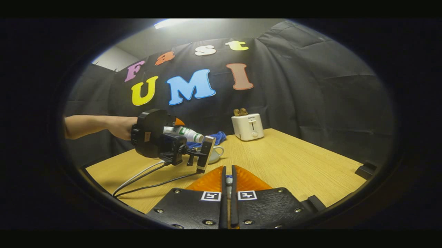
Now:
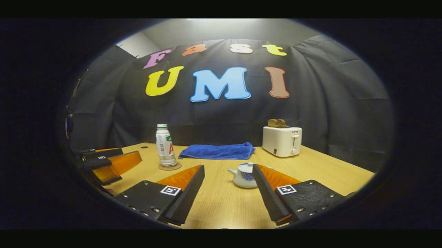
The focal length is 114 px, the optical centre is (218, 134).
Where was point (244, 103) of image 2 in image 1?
[212, 100]
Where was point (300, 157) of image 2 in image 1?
[264, 139]
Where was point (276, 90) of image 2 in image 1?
[239, 84]
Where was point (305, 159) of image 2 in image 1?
[267, 141]
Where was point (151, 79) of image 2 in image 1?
[134, 91]
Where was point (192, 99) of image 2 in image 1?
[170, 103]
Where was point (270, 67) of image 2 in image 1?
[232, 63]
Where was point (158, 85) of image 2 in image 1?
[141, 95]
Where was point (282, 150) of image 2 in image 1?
[244, 134]
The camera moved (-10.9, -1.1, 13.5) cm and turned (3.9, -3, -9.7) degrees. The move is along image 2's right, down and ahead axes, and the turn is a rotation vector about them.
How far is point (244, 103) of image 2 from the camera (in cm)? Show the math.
In image 1: (212, 100)
Lens distortion: too large to triangulate
Estimated depth ≈ 61.4 cm
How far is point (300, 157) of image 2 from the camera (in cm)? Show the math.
In image 1: (264, 139)
Lens distortion: too large to triangulate
Estimated depth ≈ 38.9 cm
